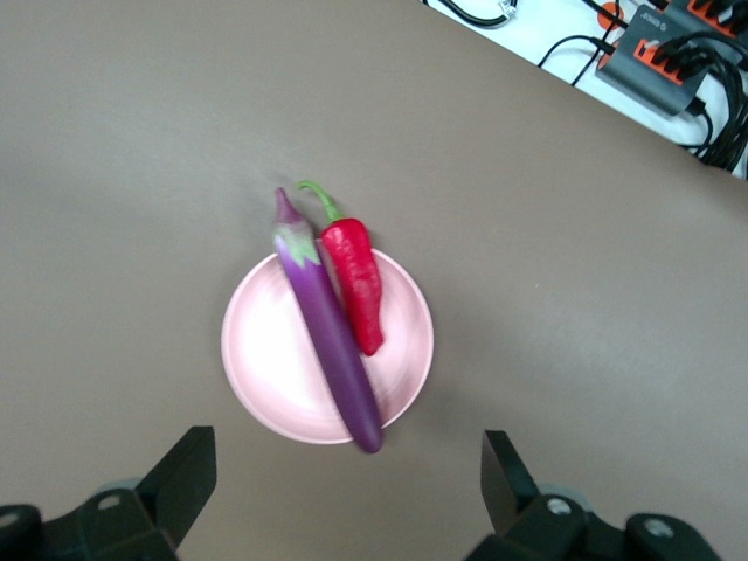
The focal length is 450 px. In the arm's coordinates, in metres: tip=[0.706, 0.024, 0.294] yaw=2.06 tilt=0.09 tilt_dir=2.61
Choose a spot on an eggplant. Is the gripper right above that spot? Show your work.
Eggplant: pixel (329, 326)
Where the gripper would land: (347, 343)
Error right in the picture ≈ -0.015 m
Error up in the picture ≈ 0.016 m
Picture right, in the arm's axes = (cos(yaw), sin(yaw)) = (cos(2.06), sin(2.06)) = (-0.470, 0.883)
Picture up, in the arm's axes = (-sin(yaw), cos(yaw)) = (-0.883, -0.470)
Move = error right · picture right + error up · picture up = -0.015 · (-0.470, 0.883) + 0.016 · (-0.883, -0.470) = (-0.007, -0.021) m
New position = tip + move = (0.706, 0.024) + (-0.007, -0.021) = (0.699, 0.003) m
Distance to move = √((-0.007)² + (-0.021)²) = 0.022 m
Lined up (within 0.02 m)? 0.022 ≥ 0.02, so no
